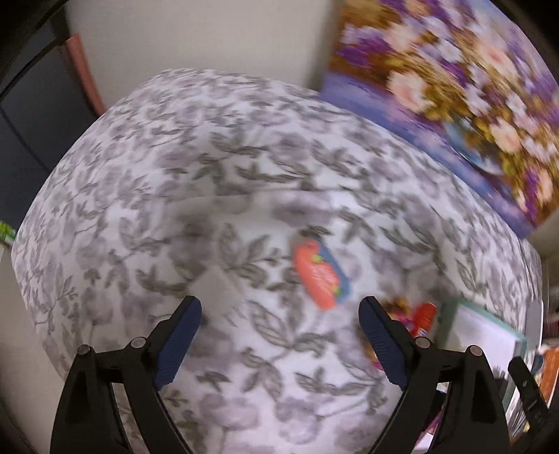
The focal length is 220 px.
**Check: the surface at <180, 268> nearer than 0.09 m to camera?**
No

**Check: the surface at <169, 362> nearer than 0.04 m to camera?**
No

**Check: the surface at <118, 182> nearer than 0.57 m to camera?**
Yes

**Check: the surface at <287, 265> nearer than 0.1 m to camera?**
No

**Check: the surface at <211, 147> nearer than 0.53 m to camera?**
Yes

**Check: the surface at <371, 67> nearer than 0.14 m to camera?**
No

